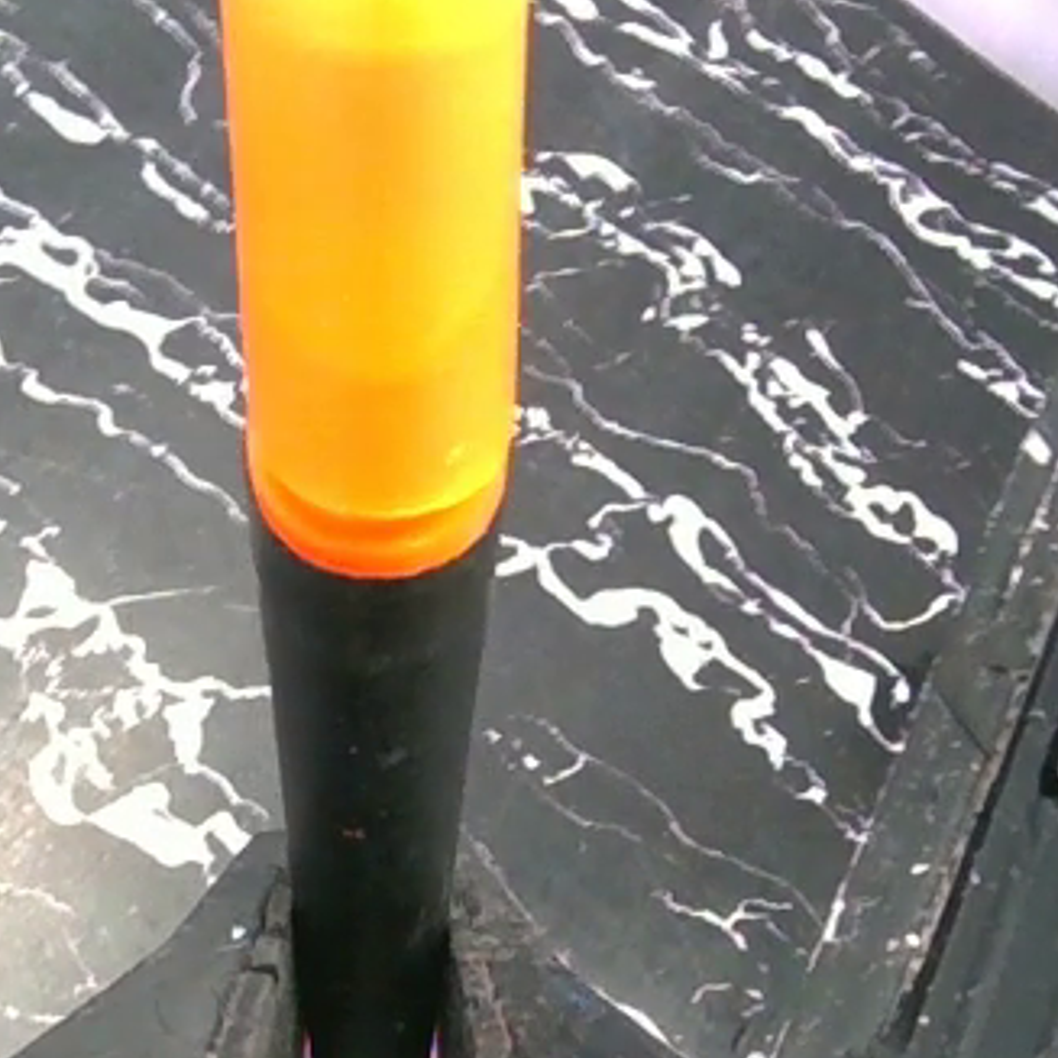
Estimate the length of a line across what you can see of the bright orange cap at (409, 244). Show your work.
Physical span ~ 1.4 cm
Edge pixels: (237, 244), (519, 244)
Apparent span = 519 - 237 = 282 px
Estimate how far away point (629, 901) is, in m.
0.40
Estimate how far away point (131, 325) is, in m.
0.43
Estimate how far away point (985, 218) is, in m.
0.59
